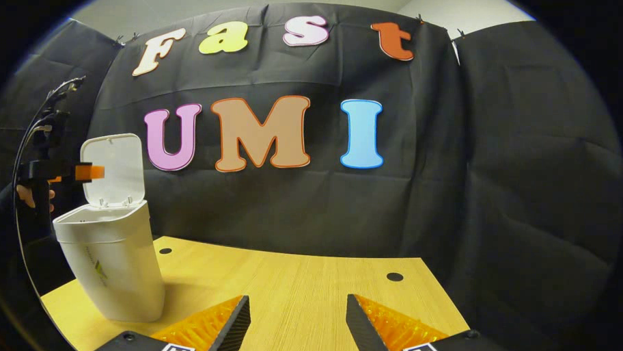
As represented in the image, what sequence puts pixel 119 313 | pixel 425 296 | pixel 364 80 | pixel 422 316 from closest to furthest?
1. pixel 119 313
2. pixel 422 316
3. pixel 425 296
4. pixel 364 80

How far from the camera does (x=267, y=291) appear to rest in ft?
1.651

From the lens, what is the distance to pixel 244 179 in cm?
79.3

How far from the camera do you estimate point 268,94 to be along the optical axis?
0.776 meters

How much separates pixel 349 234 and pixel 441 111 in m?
0.666

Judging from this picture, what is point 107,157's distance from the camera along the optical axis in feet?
1.189

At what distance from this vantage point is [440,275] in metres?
0.776

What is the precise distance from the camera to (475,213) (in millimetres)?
697

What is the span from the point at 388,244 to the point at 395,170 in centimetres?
31.6

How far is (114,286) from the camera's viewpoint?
247 mm

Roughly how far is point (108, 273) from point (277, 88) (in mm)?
806

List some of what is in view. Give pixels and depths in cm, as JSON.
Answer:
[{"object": "bin", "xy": [111, 262], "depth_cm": 25.0}, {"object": "wooden table", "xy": [287, 306], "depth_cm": 43.7}]

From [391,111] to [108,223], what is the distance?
88.4 centimetres

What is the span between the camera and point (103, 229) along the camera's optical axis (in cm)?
24.2

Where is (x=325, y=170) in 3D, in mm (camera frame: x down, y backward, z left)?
(-21, -782, -49)

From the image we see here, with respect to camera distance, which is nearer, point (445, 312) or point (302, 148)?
point (445, 312)

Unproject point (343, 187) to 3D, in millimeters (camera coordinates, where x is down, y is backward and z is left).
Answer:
(42, -782, -114)

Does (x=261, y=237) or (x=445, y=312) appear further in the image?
(x=261, y=237)
